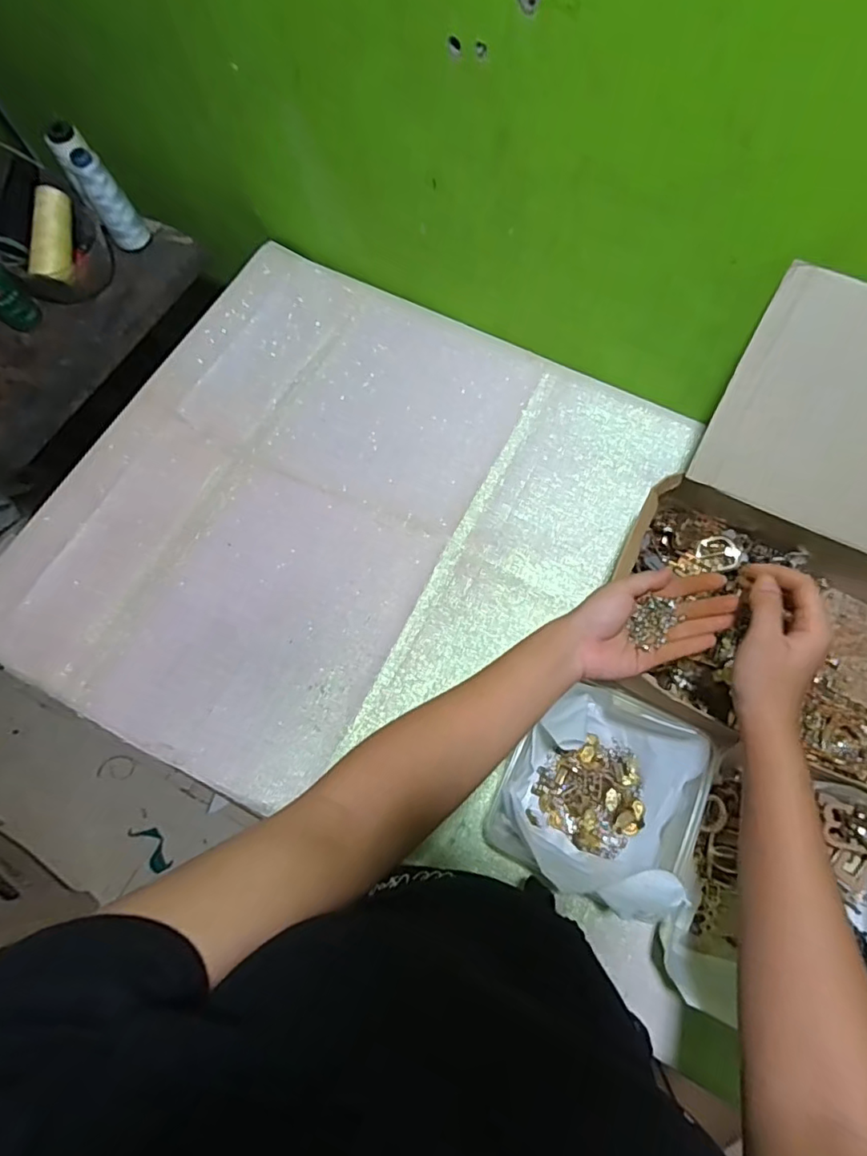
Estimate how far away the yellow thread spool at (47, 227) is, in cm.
69.3
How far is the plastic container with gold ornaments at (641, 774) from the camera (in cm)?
49.4
